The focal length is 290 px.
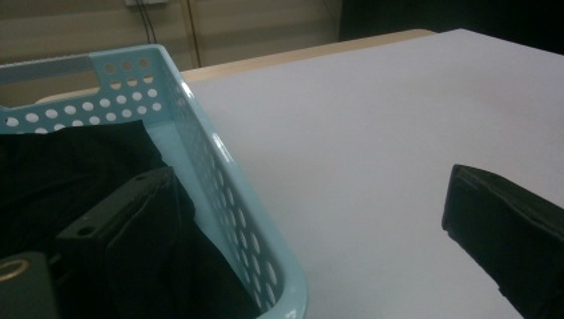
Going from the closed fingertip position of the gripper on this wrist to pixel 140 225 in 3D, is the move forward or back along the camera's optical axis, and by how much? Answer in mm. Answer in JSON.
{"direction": "back", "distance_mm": 43}

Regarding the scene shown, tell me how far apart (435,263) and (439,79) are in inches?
12.82

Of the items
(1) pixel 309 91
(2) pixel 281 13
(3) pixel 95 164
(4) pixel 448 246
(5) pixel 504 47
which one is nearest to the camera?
(4) pixel 448 246

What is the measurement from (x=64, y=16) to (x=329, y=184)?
4.381ft

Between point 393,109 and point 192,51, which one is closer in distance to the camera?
point 393,109

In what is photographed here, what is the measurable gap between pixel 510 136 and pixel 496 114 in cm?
4.6

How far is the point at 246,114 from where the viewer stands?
341 millimetres

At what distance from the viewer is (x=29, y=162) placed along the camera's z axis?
0.214 meters

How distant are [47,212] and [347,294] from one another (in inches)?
7.85

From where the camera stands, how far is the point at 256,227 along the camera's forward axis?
0.115 m

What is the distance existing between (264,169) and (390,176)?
0.113 metres

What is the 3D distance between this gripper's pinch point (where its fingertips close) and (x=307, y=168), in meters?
0.153

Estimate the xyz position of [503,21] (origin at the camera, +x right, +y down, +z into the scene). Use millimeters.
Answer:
(737, -460, 955)

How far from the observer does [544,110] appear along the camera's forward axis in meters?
0.348

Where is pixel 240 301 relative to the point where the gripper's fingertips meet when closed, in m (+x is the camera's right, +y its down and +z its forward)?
(-0.033, 0.071, 0.046)

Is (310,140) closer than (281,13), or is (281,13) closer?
(310,140)

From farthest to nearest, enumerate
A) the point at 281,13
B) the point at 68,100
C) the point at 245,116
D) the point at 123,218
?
the point at 281,13, the point at 245,116, the point at 68,100, the point at 123,218

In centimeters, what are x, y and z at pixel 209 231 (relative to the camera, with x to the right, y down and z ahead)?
(-5.2, 5.2, 20.7)

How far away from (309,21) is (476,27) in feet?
2.959

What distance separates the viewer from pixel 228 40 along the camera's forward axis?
4.905 feet

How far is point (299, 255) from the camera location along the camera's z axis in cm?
19.5

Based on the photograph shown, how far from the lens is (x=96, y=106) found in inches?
11.10

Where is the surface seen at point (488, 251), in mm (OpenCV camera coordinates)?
(55, 24, 76)

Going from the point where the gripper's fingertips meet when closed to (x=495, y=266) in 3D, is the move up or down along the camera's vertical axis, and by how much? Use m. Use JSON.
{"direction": "down", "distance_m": 0.020}

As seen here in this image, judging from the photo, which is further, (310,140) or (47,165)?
(310,140)

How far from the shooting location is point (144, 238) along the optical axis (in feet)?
0.235

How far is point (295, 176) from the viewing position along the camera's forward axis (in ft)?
0.843
